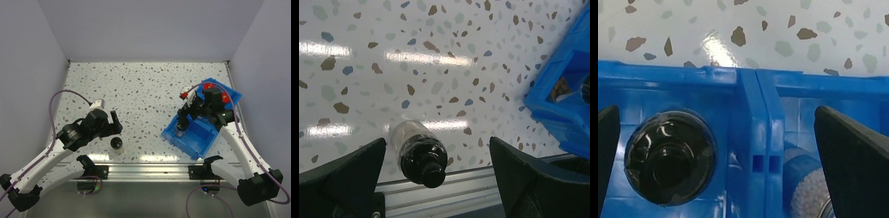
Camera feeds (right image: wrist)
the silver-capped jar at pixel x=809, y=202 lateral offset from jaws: Right by 6 centimeters
